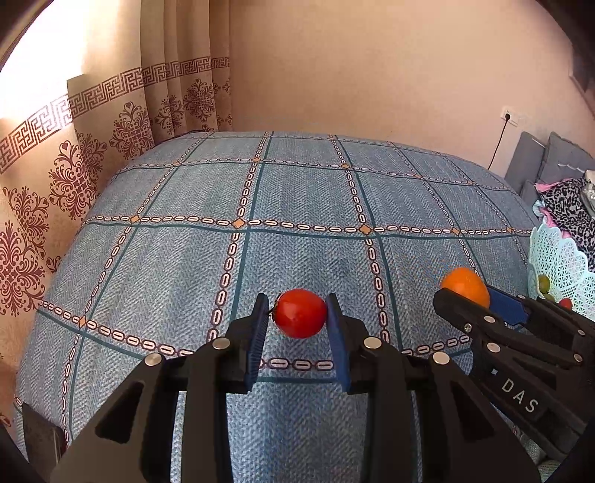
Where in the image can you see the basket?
(558, 261)

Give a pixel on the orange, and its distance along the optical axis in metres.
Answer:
[465, 285], 0.117 metres

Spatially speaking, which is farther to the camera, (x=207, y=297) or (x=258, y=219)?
(x=258, y=219)

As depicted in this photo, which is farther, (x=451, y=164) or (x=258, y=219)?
(x=451, y=164)

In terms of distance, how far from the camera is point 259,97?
2.899 feet

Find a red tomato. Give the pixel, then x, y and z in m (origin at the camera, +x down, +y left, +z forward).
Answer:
(300,313), at (0.033, -0.003, 0.107)

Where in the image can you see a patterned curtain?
(111, 142)

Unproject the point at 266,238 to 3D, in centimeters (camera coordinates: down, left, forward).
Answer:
(-0.5, 2.6, 20.8)

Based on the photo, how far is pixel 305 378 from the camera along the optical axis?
0.130 metres

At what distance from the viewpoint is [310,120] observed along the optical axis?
0.960 metres

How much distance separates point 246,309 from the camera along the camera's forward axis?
0.161 metres

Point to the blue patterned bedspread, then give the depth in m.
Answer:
(297, 208), 0.242 m

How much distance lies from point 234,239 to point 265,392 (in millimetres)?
135

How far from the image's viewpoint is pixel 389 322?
0.161 m

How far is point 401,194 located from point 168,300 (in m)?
0.290

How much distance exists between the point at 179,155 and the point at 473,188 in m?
0.521

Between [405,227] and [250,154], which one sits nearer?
[405,227]

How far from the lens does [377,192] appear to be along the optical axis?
27.3 cm

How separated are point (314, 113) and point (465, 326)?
3.479ft

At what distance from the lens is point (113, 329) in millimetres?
130

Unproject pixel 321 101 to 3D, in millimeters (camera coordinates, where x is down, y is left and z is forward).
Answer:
(-646, -119, 891)

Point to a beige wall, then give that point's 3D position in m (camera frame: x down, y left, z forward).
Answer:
(372, 73), at (-0.761, -0.346, 0.771)

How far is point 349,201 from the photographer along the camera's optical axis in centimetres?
25.7
